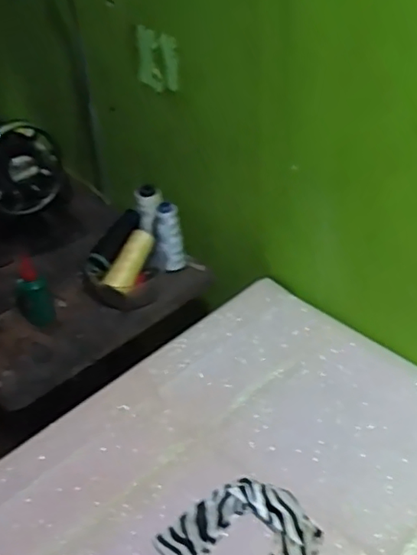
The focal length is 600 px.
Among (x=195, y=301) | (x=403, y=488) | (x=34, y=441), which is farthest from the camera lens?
(x=195, y=301)

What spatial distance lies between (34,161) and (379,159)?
509 mm

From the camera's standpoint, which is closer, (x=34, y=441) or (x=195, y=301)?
(x=34, y=441)

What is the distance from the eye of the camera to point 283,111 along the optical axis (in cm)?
84.0

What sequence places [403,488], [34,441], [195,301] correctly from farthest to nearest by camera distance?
[195,301] > [34,441] > [403,488]

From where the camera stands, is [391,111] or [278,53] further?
[278,53]

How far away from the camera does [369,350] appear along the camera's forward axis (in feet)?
2.74

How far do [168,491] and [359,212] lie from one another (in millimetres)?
432

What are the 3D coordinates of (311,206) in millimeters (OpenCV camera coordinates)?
(147, -98, 865)

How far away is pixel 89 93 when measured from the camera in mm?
1239

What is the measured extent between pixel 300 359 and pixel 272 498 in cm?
22.7

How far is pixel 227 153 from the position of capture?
969 mm

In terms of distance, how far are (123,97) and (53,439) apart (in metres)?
0.65

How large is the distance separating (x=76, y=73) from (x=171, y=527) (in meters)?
0.95

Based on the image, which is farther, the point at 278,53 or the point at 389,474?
the point at 278,53

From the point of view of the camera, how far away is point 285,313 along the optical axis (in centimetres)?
89.5

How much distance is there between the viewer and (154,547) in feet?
2.06

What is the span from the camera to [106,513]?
661mm

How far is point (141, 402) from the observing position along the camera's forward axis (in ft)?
2.58

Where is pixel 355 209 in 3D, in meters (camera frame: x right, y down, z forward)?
(0.197, -0.087, 0.808)

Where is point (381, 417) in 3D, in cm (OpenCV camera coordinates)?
(22.0, 17.8, 73.6)

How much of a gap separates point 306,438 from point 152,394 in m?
0.21

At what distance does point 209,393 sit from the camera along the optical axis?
2.602 feet
